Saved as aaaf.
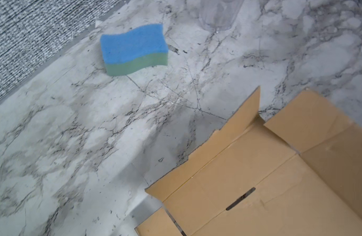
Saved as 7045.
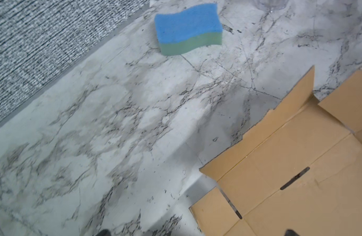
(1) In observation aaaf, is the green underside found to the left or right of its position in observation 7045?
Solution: left
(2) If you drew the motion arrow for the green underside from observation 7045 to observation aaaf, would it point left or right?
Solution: left
